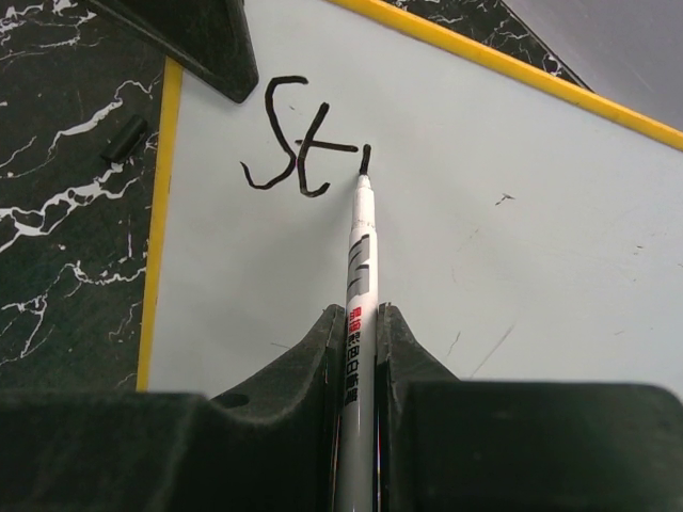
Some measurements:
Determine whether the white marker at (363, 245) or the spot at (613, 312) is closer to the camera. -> The white marker at (363, 245)
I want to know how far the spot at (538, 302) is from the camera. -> 8.7 inches
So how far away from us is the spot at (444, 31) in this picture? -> 6.0 inches
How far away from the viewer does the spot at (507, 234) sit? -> 7.8 inches
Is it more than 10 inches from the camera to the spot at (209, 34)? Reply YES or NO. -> NO
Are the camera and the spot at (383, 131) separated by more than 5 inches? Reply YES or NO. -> YES
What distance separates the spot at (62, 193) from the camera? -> 13.5 inches
